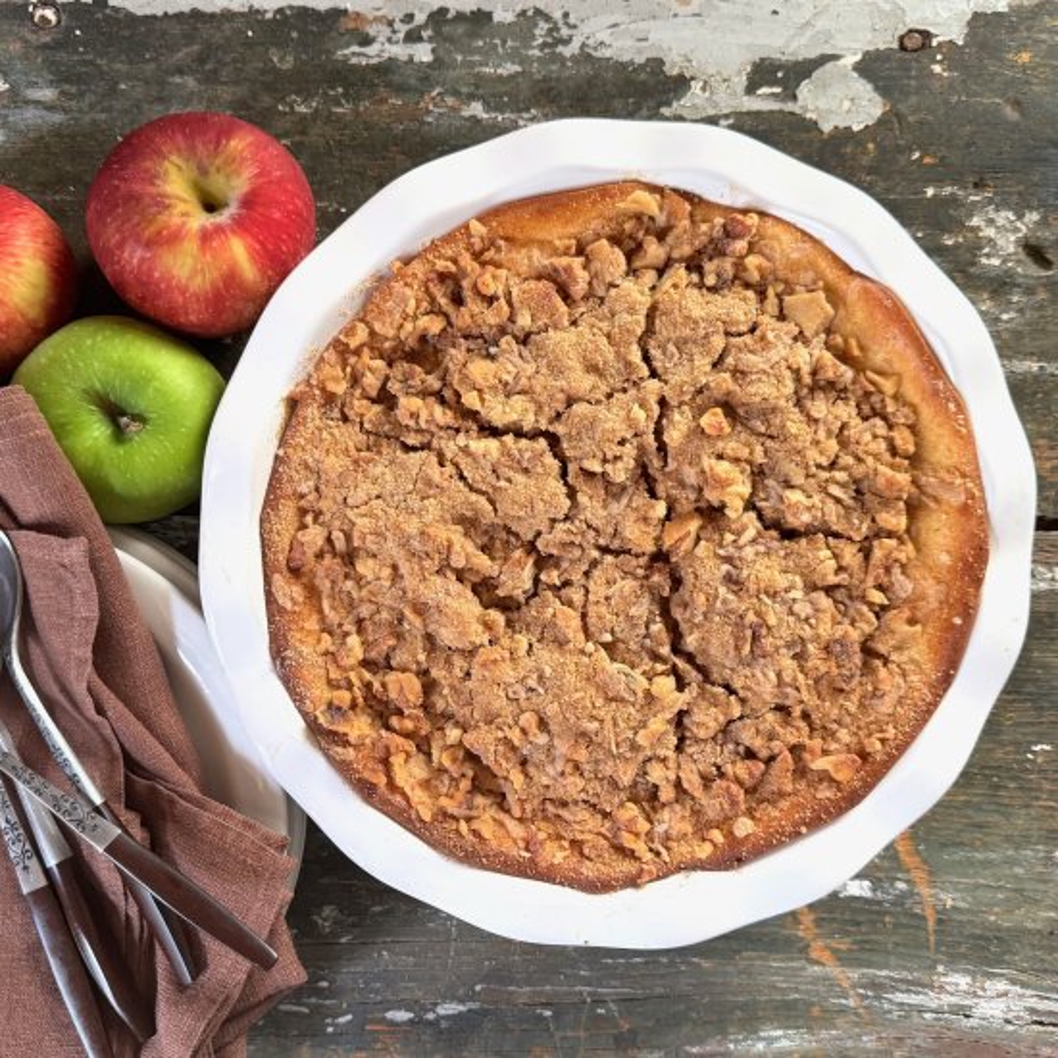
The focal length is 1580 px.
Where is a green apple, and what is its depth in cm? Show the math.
Location: (125, 412)
Endpoints: (70, 324), (185, 504)
Apparent size = √((185 − 70)² + (504 − 324)²) = 214 px
Physical size ≈ 7.3 cm
Distance = focal length × physical size ÷ apparent size = 1580 × 7.3 ÷ 214 = 53.9 cm
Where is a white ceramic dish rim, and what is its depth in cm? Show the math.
Location: (339, 299)
Endpoints: (501, 137), (720, 933)
Apparent size = √((720 − 501)² + (933 − 137)²) = 826 px
Physical size ≈ 27.7 cm
Distance = focal length × physical size ÷ apparent size = 1580 × 27.7 ÷ 826 = 53.0 cm
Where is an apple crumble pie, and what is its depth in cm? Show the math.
Location: (620, 535)
Endpoints: (279, 668), (960, 408)
Apparent size = √((960 − 279)² + (668 − 408)²) = 729 px
Physical size ≈ 24.2 cm
Distance = focal length × physical size ÷ apparent size = 1580 × 24.2 ÷ 729 = 52.4 cm
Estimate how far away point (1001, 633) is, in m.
0.524
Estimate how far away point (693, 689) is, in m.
0.531
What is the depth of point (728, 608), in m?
0.521
